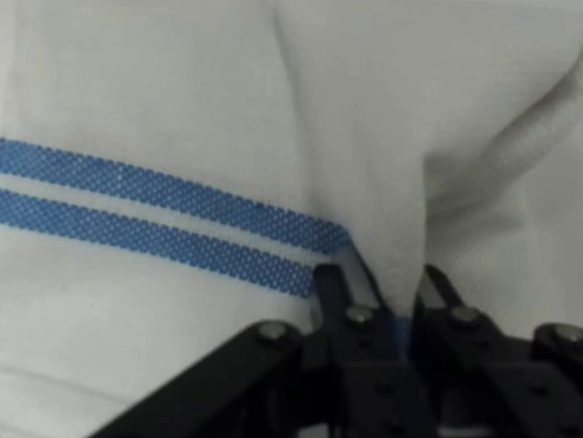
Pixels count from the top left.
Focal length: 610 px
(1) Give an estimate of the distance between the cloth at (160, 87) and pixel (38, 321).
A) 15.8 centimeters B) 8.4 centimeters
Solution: B) 8.4 centimeters
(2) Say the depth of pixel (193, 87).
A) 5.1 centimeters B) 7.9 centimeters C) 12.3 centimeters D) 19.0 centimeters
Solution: D) 19.0 centimeters
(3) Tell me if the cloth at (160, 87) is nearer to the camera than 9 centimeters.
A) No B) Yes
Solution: A) No
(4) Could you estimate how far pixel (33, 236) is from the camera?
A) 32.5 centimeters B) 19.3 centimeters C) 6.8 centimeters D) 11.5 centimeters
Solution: B) 19.3 centimeters
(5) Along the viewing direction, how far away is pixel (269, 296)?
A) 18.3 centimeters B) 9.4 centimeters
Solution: A) 18.3 centimeters
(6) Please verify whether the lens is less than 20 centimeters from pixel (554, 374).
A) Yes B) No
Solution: A) Yes
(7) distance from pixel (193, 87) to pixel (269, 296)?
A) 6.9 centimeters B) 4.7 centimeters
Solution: A) 6.9 centimeters
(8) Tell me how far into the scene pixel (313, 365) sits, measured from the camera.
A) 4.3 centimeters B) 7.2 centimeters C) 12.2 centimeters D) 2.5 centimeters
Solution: C) 12.2 centimeters
